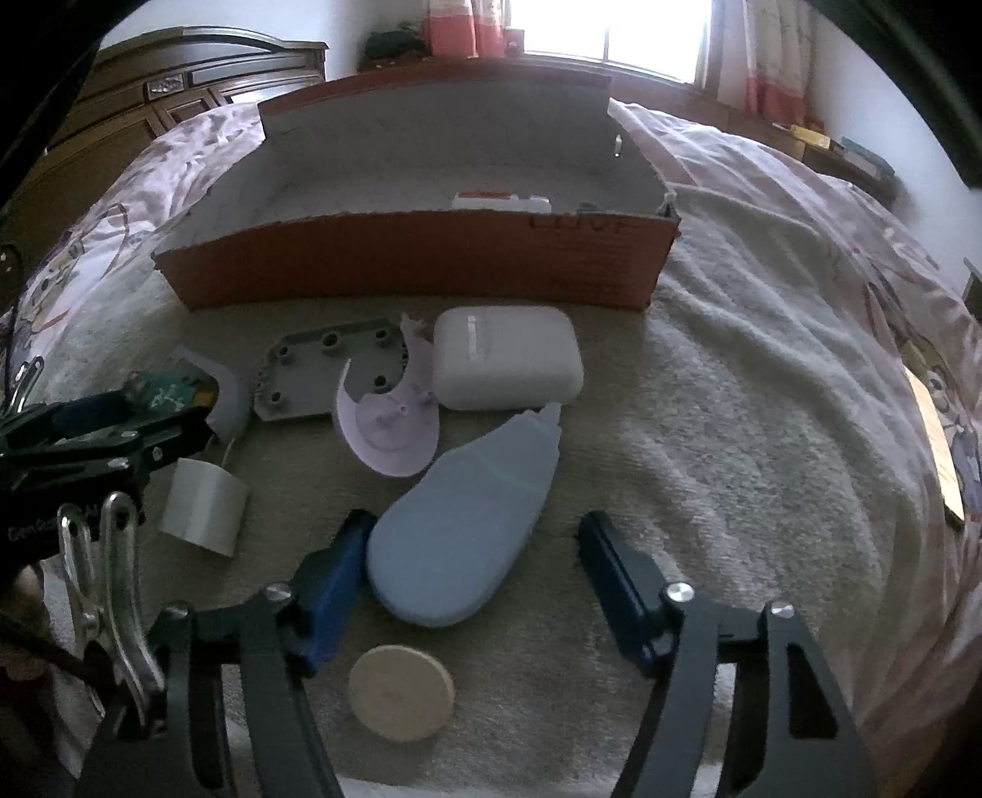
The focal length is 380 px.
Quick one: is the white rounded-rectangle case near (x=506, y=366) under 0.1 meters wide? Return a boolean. true
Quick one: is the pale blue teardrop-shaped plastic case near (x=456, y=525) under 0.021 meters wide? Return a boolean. false
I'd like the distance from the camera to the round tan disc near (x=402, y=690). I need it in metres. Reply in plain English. In camera coordinates, the round tan disc near (x=402, y=690) has a depth of 0.084 meters.
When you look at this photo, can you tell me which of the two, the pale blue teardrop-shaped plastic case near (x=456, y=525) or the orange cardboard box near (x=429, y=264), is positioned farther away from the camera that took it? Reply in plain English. Between the pale blue teardrop-shaped plastic case near (x=456, y=525) and the orange cardboard box near (x=429, y=264), the object deeper in the scene is the orange cardboard box.
